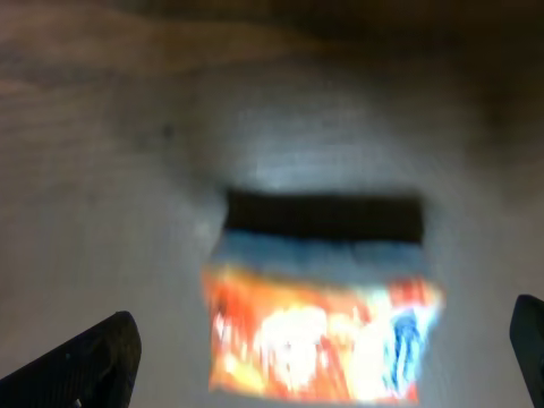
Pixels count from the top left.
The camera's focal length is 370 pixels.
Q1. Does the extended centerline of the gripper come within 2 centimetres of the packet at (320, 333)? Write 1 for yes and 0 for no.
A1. 1

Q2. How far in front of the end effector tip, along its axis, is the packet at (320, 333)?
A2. Around 0.011 metres

